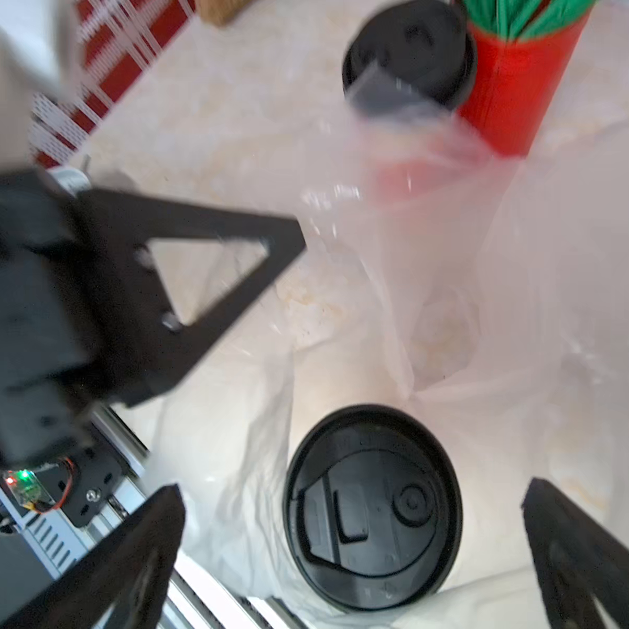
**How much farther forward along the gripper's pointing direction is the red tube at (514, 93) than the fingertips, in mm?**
265 mm

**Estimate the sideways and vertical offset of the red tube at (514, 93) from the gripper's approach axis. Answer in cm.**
right by 13.2 cm / up by 10.7 cm

